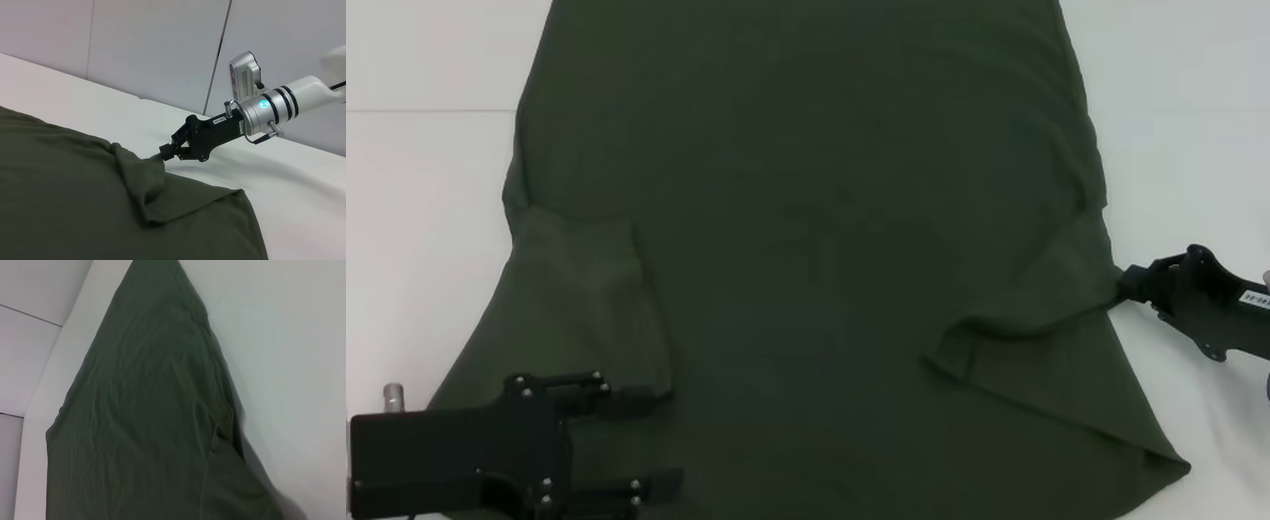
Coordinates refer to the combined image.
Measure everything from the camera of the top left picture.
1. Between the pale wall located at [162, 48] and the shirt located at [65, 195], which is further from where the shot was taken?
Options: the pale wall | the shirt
the pale wall
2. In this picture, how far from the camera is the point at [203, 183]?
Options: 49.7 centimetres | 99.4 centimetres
49.7 centimetres
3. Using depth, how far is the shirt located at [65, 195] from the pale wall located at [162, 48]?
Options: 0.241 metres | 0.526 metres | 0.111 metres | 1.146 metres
0.526 metres
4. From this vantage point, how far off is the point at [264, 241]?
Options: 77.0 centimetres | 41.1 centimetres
41.1 centimetres
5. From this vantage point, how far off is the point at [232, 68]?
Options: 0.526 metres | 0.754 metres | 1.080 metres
0.526 metres
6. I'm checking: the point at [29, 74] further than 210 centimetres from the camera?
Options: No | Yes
No
